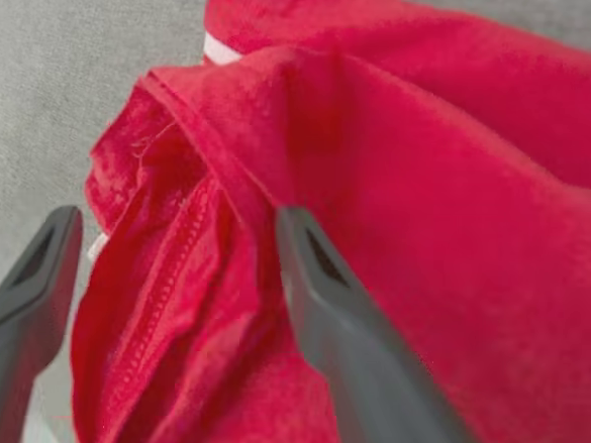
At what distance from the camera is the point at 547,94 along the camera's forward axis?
0.430 feet

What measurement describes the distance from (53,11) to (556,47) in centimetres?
26.7

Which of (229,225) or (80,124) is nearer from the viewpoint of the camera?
(229,225)

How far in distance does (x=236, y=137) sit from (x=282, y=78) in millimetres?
23

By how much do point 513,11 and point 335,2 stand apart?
0.046 m

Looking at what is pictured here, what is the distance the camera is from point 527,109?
13.4cm

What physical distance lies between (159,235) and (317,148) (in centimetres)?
5.4

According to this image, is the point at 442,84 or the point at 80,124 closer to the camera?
the point at 442,84

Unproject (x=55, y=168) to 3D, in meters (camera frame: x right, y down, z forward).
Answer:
(-0.126, -0.028, 0.242)

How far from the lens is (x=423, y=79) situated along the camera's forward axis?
141 millimetres

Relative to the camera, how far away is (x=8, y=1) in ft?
1.033

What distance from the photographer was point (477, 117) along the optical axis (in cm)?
13.8

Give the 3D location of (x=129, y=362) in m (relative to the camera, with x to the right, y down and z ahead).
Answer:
(-0.047, 0.041, 0.139)

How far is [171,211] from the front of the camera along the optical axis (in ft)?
0.485

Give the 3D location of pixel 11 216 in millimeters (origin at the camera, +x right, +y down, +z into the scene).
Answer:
(-165, -2, 263)

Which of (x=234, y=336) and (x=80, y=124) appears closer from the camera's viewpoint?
(x=234, y=336)

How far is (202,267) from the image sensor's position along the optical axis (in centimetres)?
13.8

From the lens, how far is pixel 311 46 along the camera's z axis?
0.477 feet

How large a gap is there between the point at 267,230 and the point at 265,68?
0.043 meters

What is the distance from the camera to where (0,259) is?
0.265 metres

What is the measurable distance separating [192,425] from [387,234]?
76mm
